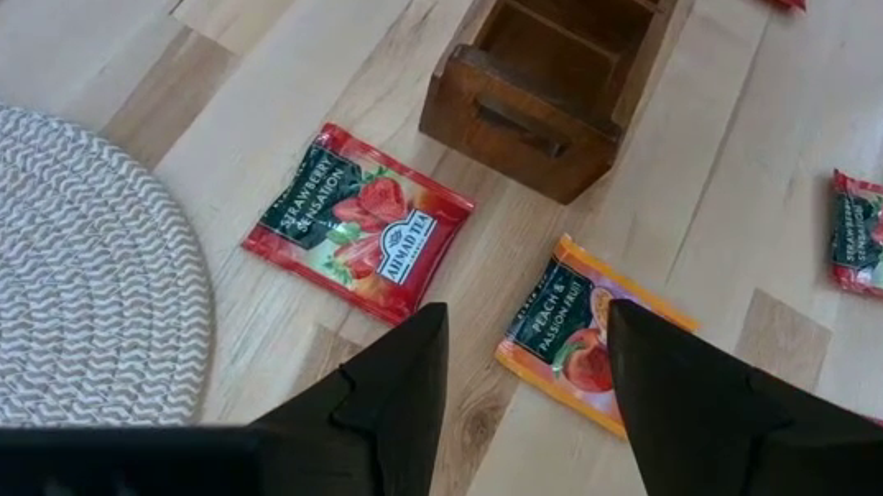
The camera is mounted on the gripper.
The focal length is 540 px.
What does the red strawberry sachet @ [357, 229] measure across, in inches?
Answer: Something like 2.7 in.
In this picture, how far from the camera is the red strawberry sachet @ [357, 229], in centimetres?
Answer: That's 22.3 cm.
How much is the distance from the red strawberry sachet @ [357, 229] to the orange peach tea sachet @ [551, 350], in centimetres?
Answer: Estimated: 9.7 cm.
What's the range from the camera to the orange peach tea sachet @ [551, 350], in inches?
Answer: I'd say 9.0 in.
